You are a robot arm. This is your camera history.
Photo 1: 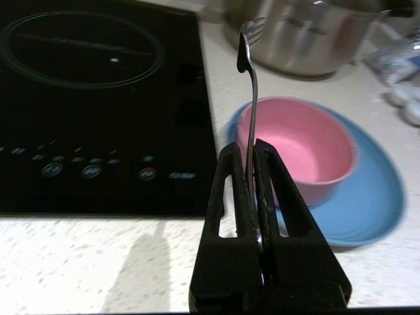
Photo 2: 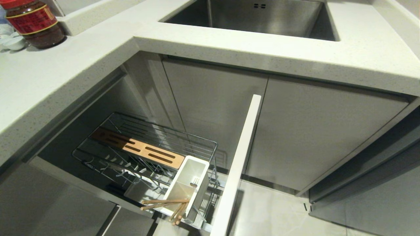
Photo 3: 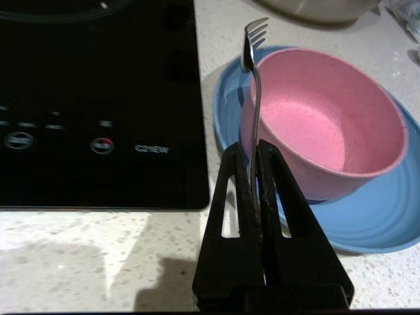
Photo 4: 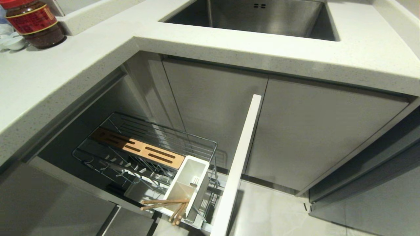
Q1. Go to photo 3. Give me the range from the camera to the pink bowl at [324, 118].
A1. Approx. 253 millimetres

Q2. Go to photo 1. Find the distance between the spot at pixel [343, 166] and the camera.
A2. Approx. 270 millimetres

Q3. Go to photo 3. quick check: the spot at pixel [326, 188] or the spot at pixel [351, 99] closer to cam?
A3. The spot at pixel [326, 188]

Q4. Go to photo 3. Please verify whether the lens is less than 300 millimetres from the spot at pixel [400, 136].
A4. Yep

